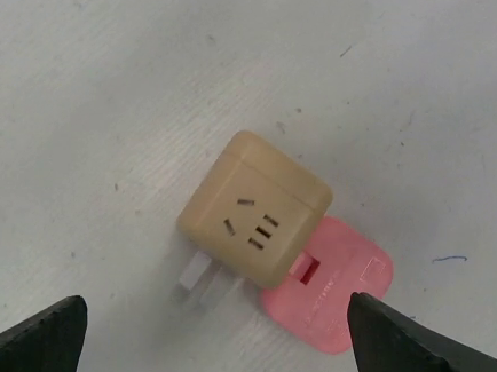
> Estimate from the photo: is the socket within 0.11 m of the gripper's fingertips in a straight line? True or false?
true
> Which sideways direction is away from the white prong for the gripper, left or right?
right
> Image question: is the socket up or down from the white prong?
up
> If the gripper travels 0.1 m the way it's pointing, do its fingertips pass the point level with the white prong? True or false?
true
